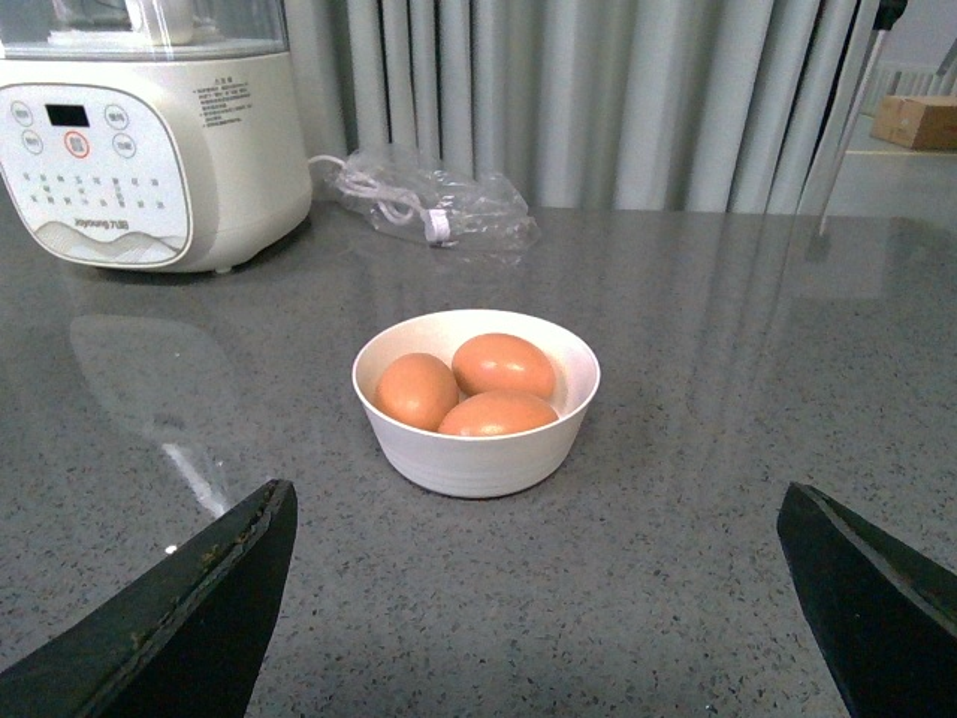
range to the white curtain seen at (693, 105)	65 cm
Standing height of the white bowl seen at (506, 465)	5 cm
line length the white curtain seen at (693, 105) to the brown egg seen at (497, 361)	50 cm
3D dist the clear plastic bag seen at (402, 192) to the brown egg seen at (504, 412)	41 cm
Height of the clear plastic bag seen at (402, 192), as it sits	6 cm
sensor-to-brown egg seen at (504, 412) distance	26 cm
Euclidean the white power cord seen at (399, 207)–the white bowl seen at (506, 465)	42 cm
